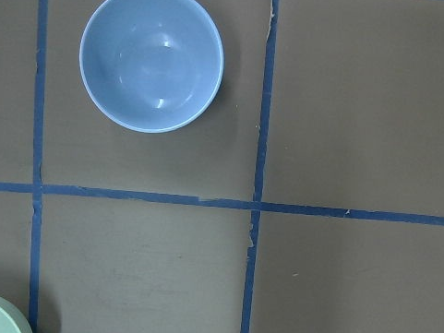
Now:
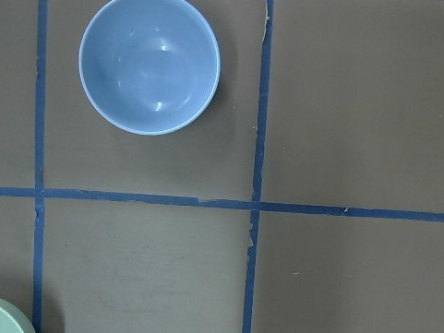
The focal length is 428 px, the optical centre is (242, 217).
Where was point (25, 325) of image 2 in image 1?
[21, 322]
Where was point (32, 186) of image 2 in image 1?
[30, 182]
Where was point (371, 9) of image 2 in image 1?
[378, 9]
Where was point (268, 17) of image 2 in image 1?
[273, 15]
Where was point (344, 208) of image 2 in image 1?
[346, 210]
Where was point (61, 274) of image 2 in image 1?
[58, 271]
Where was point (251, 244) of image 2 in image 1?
[251, 245]
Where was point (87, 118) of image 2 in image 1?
[87, 114]
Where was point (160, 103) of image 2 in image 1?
[161, 100]
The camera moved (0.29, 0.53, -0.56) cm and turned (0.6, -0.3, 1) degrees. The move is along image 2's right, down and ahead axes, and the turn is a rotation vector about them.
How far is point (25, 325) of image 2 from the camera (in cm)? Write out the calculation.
Match in image 1: (21, 322)
Lens distortion: small
Corrected for the turn = (21, 322) rotated by (-0.6, 0.3, -1) degrees = (25, 330)
Disparity in y = 330 − 325 = 5 px, too small to triangulate
Depth ≈ 44.8 cm
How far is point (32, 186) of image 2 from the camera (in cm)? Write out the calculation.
Match in image 1: (30, 182)
Lens distortion: small
Corrected for the turn = (30, 182) rotated by (-0.6, 0.3, -1) degrees = (32, 190)
Disparity in y = 190 − 186 = 4 px, too small to triangulate
Depth ≈ 47.3 cm
